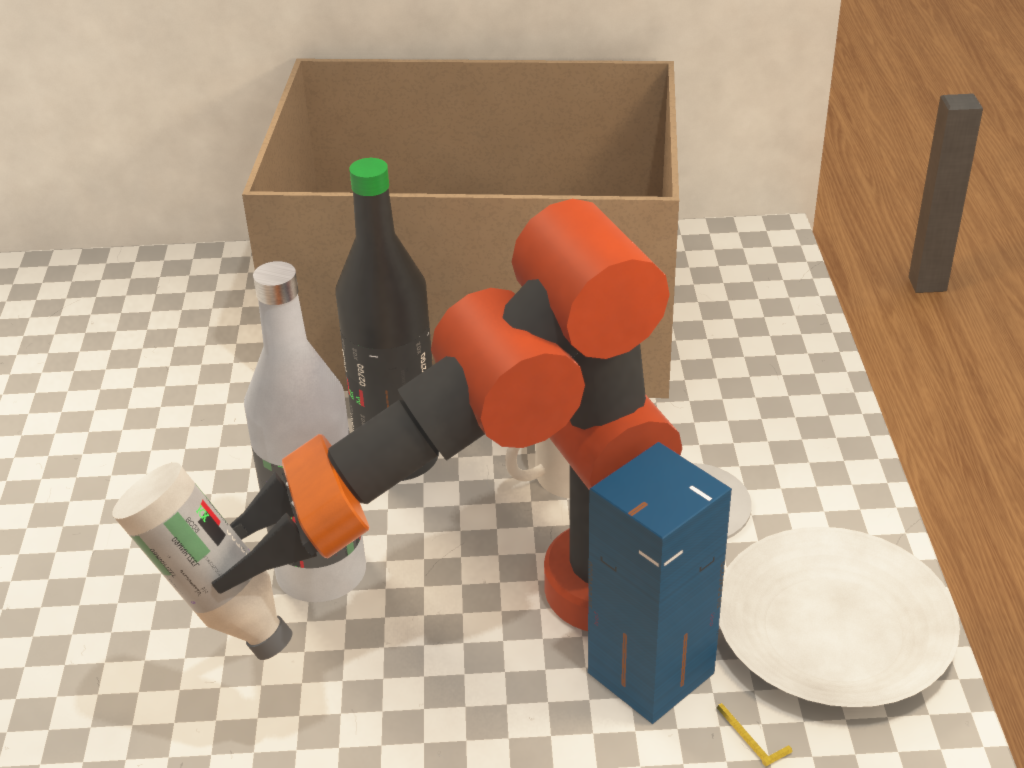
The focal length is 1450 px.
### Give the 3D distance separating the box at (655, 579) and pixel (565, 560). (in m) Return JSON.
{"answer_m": 0.189}

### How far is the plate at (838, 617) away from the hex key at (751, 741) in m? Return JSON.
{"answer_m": 0.147}

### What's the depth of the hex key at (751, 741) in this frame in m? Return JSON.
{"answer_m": 1.065}

